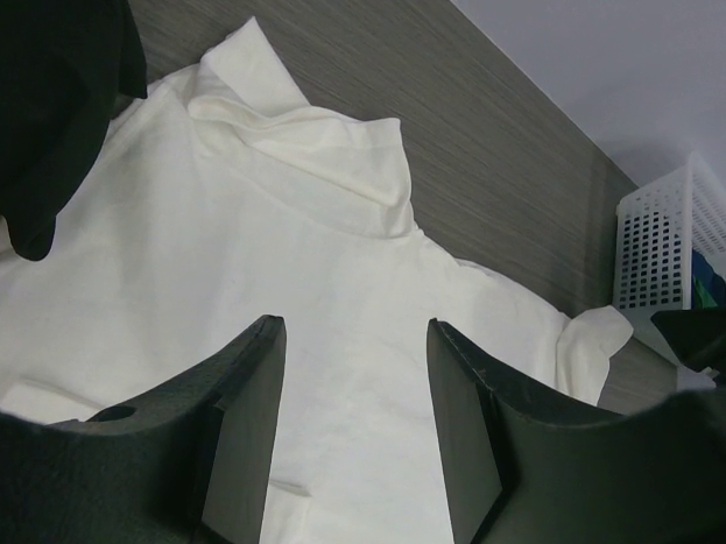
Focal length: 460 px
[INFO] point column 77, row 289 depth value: 9.4 in
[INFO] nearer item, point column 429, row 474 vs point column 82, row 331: point column 82, row 331
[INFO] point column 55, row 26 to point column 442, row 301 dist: 12.5 in
